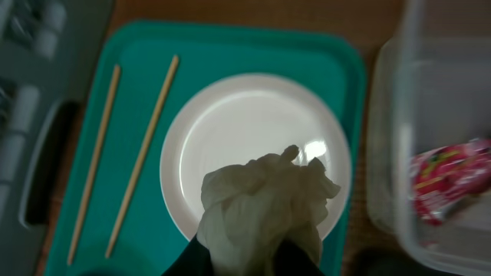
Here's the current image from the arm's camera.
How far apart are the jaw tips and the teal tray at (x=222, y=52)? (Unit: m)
Around 0.24 m to the teal tray at (x=222, y=52).
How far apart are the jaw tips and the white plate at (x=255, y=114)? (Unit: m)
Around 0.18 m to the white plate at (x=255, y=114).
